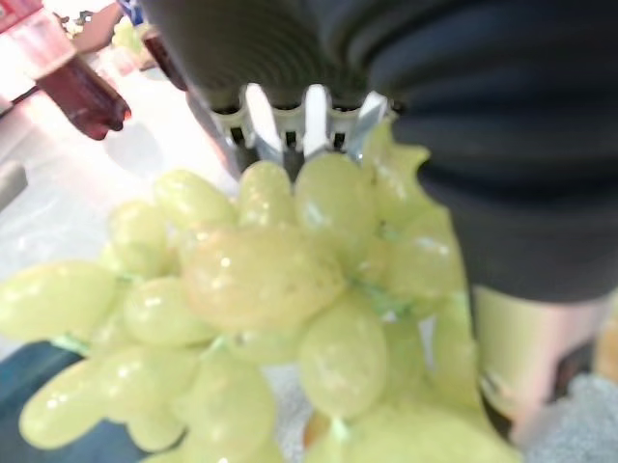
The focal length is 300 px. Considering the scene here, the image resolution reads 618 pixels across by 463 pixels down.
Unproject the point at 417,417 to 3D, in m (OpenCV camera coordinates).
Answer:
(0.025, 0.042, 0.074)

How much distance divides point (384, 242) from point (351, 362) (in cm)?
3.5

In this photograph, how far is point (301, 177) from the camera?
91 millimetres

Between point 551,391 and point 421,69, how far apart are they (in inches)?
2.66

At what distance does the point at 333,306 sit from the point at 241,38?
0.068 meters

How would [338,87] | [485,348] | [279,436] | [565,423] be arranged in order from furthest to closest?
[279,436] → [565,423] → [338,87] → [485,348]

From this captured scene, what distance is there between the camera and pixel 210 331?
8.5 centimetres

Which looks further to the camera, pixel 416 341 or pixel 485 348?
pixel 416 341

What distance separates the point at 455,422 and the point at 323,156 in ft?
0.264

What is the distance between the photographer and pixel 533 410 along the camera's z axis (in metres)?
0.064

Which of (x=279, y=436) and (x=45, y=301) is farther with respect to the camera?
(x=279, y=436)

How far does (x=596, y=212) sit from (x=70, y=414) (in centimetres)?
12.2

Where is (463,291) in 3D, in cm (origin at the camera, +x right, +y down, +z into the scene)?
(4.1, 1.2, 8.2)

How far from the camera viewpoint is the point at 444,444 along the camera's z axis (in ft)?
0.220

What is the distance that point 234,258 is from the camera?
0.235 feet

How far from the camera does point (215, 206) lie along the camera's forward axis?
104 mm

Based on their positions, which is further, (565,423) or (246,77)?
(565,423)

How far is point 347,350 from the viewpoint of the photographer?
7.4 cm

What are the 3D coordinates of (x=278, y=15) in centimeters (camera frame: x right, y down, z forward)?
(-0.7, -4.6, 5.9)

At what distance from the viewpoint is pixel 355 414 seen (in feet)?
0.243

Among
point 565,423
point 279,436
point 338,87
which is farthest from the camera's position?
point 279,436

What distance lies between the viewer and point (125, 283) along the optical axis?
0.302 ft

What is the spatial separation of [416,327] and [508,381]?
32 millimetres
